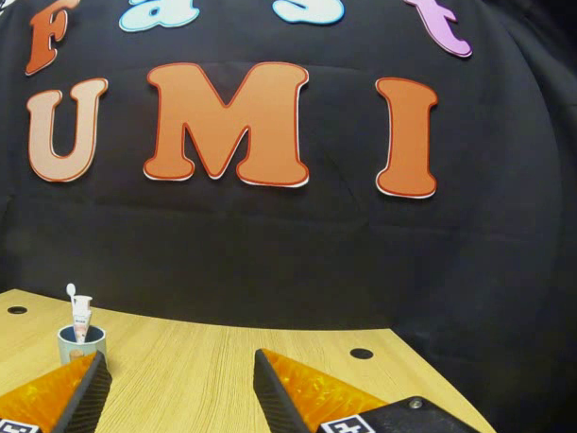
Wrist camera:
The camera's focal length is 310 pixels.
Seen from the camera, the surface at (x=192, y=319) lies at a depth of 61.9 cm.
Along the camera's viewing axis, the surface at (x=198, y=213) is 58.9 cm out.
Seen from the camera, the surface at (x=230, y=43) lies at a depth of 56.4 cm.
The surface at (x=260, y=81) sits 57.2 cm from the camera.
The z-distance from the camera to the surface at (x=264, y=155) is 58.6 cm.
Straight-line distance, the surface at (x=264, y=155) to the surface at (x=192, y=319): 43.2 cm.
